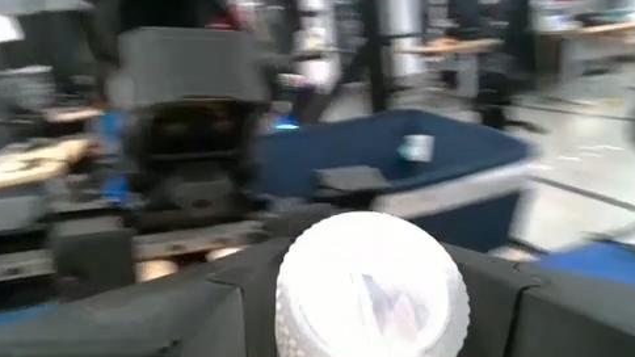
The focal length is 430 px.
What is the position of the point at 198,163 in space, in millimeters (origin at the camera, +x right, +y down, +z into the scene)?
(-52, -7, 187)

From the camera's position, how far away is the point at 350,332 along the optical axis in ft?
0.235

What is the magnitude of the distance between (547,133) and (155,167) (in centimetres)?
393.3

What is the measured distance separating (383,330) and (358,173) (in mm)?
156

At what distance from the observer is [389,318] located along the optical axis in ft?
0.241

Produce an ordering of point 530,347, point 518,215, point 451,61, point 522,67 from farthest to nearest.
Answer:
point 451,61 → point 522,67 → point 518,215 → point 530,347

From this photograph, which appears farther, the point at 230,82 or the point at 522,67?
the point at 522,67

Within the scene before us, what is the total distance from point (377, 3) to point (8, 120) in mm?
2076

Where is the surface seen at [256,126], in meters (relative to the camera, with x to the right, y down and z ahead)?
(-0.025, -0.021, 0.175)

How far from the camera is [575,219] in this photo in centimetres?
219.7

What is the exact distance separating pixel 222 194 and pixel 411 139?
1.485 feet

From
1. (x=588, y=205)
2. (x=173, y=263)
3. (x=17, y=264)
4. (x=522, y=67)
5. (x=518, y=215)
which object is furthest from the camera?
(x=588, y=205)

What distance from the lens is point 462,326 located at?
0.074 metres

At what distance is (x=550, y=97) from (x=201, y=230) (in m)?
4.767

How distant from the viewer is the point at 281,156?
0.579 meters

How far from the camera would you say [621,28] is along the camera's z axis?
3879 mm

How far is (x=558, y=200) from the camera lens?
2.433 meters

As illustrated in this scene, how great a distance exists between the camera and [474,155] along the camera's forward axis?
46.9cm

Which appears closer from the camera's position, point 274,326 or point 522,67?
point 274,326

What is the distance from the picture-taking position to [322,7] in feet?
12.405

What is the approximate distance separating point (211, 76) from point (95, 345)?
0.131 meters

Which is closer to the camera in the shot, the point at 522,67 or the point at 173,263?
the point at 173,263

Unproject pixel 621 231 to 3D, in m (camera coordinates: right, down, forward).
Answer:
(1.459, 0.256, 2.031)
